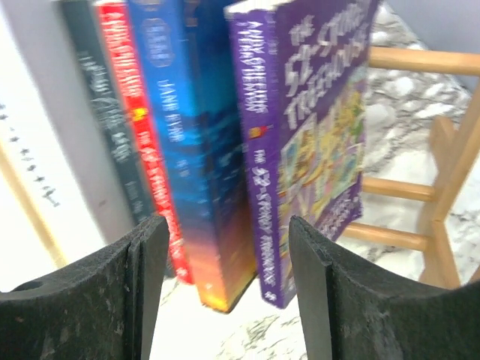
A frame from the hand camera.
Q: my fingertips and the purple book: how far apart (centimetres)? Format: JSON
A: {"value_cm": 9.0}
